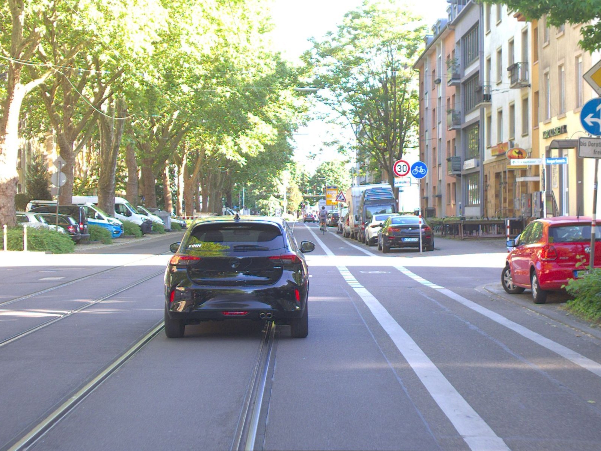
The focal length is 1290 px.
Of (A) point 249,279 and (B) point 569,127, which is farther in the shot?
(B) point 569,127

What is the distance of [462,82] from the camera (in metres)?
79.8

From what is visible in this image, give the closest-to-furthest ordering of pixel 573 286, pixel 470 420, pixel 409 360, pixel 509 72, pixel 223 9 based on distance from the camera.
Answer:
pixel 470 420 < pixel 409 360 < pixel 573 286 < pixel 223 9 < pixel 509 72

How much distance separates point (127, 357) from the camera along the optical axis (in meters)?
13.7

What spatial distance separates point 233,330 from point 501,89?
56.3 meters

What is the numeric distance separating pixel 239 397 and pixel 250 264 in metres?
3.59

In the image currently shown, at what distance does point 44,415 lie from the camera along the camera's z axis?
32.2 feet

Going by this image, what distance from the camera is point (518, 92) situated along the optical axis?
2520 inches

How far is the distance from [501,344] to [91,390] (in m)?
6.02

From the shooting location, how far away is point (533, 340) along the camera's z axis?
52.6 ft

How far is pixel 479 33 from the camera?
76619mm

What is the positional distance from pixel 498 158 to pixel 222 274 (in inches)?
2277

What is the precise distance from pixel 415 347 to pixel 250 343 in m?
1.91

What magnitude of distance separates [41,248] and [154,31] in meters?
8.83

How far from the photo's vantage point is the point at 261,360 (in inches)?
525

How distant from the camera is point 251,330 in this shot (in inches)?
561

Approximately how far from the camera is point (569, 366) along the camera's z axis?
13.3 m

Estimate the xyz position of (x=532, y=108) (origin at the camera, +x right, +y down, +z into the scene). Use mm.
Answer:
(10859, -5410, 60029)

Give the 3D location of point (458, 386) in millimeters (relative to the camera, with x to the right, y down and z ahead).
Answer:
(1419, 1438, 11543)

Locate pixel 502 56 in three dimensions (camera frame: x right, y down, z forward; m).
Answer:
(10.82, -9.00, 68.97)

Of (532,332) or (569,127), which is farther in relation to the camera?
(569,127)

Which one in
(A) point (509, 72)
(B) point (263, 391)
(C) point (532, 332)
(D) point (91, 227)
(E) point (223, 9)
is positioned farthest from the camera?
(A) point (509, 72)

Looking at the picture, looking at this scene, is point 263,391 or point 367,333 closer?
point 263,391
